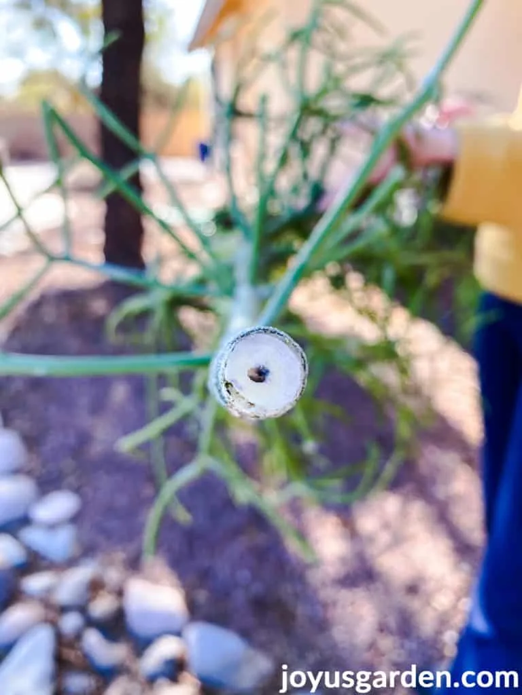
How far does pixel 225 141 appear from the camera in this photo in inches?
23.1

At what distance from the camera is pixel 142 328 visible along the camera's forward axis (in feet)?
3.28

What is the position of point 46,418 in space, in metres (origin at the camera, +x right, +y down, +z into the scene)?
(-0.25, 0.08, 0.86)

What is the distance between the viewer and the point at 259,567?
76 centimetres

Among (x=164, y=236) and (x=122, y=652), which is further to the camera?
(x=164, y=236)

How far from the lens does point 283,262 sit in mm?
613

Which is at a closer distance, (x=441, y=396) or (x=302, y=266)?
(x=302, y=266)

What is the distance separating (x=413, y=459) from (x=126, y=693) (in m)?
0.51

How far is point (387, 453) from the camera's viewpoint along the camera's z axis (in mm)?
964

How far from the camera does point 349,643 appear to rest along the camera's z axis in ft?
2.25

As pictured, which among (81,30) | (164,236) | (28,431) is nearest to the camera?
(81,30)

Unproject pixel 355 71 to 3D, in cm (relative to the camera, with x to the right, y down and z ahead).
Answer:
(8, -22, 59)

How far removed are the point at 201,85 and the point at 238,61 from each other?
180cm

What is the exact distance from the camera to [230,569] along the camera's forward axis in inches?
29.6

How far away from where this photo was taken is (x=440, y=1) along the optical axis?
104cm

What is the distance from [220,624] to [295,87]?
1.58ft

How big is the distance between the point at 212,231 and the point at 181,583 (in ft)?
1.16

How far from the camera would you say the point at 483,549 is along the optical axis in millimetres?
830

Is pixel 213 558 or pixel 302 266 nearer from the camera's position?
pixel 302 266

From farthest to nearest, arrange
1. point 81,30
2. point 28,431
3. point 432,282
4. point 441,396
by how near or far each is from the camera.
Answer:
1. point 441,396
2. point 28,431
3. point 432,282
4. point 81,30

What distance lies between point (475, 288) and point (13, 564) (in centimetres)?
51

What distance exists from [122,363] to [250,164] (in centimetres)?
61

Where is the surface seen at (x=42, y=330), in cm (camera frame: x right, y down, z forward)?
(-29, -2, 96)
